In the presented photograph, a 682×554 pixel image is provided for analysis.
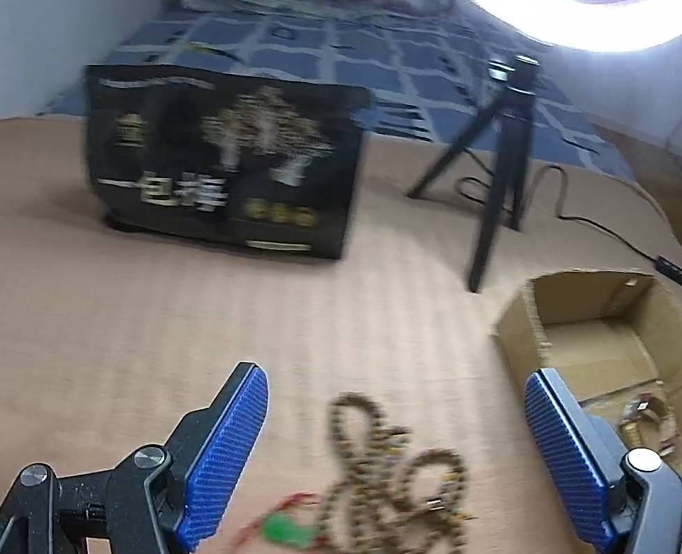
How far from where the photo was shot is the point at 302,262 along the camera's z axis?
0.363m

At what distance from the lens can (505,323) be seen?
31.2 cm

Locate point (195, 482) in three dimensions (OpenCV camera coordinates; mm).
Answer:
(-29, 39, 72)

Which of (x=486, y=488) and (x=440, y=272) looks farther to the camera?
(x=440, y=272)

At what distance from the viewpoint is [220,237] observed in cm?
35.0

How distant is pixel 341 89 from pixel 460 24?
1127 millimetres

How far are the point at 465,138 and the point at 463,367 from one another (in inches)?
8.08

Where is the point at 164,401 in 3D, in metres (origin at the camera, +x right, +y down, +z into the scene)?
(-0.119, 0.082, 0.262)

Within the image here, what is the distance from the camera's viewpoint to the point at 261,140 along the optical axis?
0.998ft

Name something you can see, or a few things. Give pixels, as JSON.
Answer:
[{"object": "tangled brown bead necklace", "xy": [398, 497]}]

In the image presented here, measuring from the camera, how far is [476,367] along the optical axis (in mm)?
313

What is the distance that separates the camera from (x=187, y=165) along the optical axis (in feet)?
1.041

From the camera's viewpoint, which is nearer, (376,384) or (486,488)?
(486,488)

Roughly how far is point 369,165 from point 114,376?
0.344 m

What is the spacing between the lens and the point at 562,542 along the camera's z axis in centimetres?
21.9

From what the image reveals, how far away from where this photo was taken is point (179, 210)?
33.8cm

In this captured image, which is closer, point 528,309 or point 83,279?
point 528,309

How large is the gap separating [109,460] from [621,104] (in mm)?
2096
